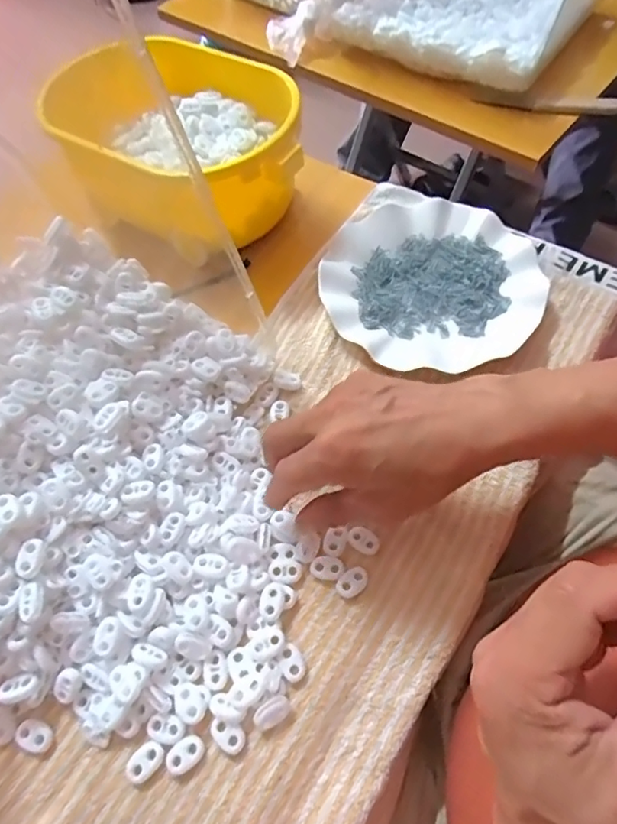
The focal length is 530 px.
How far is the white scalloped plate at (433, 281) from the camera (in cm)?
46.0
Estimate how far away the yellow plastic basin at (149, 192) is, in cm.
49.4
